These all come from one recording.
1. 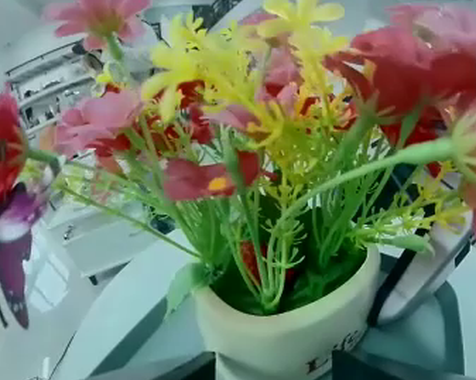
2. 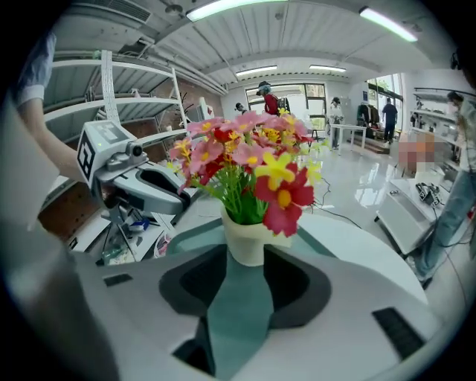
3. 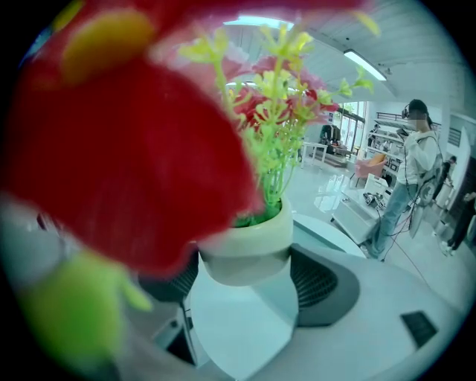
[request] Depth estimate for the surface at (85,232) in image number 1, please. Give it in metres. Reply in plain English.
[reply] Around 1.031 metres.
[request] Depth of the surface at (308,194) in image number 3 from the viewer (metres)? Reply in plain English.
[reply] Its depth is about 1.868 metres.
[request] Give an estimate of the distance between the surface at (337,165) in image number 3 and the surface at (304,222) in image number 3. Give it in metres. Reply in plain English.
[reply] They're about 4.560 metres apart.
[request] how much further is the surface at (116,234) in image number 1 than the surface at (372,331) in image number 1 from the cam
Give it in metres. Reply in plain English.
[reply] Roughly 0.965 metres farther from the camera.
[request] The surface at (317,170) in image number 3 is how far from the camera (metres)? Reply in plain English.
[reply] The surface at (317,170) in image number 3 sits about 2.937 metres away.
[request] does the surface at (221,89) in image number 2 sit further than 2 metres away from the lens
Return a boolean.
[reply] true
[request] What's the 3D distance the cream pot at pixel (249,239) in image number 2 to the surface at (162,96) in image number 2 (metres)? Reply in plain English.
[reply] They're about 2.843 metres apart.
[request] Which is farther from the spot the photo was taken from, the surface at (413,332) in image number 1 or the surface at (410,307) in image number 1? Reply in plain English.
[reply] The surface at (413,332) in image number 1 sits farther back.
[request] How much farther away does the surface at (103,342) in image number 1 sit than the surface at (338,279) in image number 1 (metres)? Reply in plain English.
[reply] Around 0.041 metres, I think.
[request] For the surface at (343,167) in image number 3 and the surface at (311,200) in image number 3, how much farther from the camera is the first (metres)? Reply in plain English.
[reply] Around 1.627 metres, I think.
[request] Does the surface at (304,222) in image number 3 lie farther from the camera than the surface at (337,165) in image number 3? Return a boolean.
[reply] false
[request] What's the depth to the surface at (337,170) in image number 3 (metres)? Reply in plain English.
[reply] Maybe 3.069 metres.
